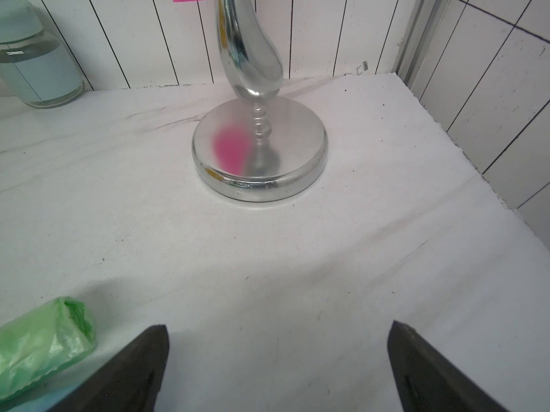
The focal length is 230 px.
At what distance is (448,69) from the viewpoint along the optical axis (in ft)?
1.093

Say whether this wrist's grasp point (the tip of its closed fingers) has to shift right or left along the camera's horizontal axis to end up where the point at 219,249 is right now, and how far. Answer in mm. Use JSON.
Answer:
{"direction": "left", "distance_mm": 48}

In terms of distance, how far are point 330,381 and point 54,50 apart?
0.455 meters

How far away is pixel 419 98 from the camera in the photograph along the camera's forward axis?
38.3cm

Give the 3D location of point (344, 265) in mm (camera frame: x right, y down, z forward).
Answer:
(56, 44, 185)

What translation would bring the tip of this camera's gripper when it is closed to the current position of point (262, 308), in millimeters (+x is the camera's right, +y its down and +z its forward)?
(-11, 18, 70)

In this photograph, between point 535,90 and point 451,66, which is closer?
point 535,90

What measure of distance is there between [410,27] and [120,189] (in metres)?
0.459

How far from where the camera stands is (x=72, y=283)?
17.6 cm

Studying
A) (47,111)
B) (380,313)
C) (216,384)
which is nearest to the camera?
(216,384)

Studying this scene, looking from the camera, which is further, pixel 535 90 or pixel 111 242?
pixel 535 90

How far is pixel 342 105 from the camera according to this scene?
335 mm

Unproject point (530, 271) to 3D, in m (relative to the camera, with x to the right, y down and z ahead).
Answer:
(0.206, 0.050, 0.183)

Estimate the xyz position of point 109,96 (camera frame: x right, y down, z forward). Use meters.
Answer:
(-0.243, -0.150, 0.342)

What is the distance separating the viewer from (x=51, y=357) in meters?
0.133

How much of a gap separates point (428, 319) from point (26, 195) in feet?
1.205

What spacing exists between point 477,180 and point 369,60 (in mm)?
253

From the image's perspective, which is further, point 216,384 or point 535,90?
point 535,90

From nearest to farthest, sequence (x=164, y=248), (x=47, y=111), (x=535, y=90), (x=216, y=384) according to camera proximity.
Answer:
(x=216, y=384) < (x=164, y=248) < (x=535, y=90) < (x=47, y=111)

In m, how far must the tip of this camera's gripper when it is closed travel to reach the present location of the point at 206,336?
0.082

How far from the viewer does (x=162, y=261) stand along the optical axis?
18.7 cm

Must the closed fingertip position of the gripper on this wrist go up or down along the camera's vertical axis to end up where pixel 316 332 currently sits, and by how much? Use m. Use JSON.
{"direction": "down", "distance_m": 0.029}

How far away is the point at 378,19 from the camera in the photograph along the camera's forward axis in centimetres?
34.9

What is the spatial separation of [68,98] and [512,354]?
0.531 meters

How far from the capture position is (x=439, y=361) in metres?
0.070

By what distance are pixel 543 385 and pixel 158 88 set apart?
49.3cm

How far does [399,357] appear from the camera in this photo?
0.284 ft
